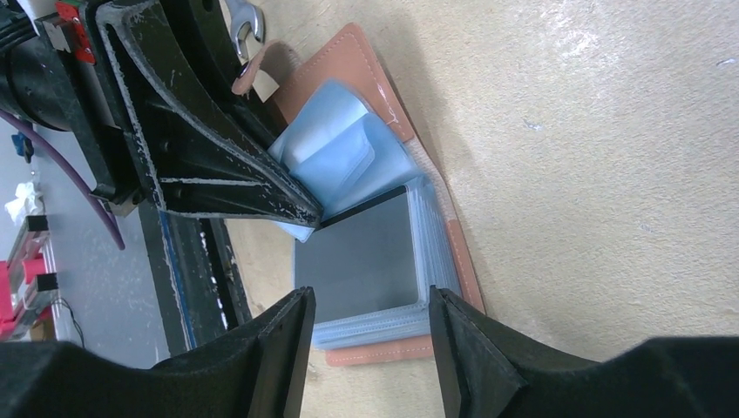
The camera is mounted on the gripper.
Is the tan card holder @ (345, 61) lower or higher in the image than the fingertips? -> Higher
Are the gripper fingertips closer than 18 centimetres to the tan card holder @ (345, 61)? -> Yes
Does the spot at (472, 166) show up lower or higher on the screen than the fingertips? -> Higher
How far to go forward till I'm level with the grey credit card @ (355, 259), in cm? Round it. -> Approx. 3 centimetres
